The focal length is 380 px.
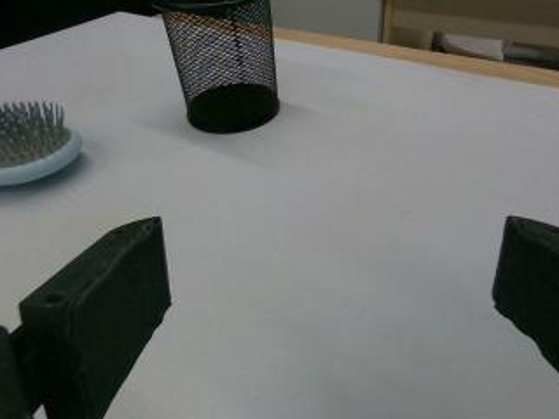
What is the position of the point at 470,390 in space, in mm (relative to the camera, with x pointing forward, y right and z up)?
(146, 76, -72)

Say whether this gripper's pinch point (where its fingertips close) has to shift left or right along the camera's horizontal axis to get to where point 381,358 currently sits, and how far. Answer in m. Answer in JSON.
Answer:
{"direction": "right", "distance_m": 0.029}

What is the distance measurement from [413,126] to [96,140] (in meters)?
0.259

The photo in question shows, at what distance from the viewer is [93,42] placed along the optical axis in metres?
0.529

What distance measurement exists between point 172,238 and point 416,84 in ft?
0.876

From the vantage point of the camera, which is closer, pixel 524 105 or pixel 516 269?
pixel 516 269

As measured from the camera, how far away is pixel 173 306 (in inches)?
7.49

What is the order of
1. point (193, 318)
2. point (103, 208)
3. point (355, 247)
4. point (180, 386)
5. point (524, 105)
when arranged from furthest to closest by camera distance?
point (524, 105) > point (103, 208) > point (355, 247) > point (193, 318) > point (180, 386)

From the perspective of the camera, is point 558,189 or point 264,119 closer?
point 558,189

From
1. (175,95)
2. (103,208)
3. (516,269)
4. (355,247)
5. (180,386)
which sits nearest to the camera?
(516,269)

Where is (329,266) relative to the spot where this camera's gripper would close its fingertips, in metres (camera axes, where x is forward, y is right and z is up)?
(0.088, 0.012, -0.024)

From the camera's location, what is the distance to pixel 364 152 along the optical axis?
276mm

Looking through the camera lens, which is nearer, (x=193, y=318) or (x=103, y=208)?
(x=193, y=318)

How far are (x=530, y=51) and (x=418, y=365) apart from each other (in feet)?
6.677

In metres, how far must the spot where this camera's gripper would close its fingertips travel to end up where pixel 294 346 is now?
0.079

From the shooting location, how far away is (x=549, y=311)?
0.255 ft

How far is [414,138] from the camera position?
0.283 meters

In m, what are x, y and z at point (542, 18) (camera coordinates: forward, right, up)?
(1.109, 0.801, 0.583)

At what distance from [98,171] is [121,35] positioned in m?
0.347

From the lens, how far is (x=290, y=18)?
1.564 meters

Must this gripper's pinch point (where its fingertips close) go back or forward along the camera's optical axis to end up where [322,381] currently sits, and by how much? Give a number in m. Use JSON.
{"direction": "forward", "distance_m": 0.043}

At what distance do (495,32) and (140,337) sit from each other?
1482mm

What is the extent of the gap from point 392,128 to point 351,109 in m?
0.046

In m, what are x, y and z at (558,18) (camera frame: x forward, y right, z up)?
(1.085, 0.833, 0.572)

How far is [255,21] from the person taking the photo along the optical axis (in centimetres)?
26.7

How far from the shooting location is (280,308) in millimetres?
184

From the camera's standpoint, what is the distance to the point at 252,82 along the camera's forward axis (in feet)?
0.956
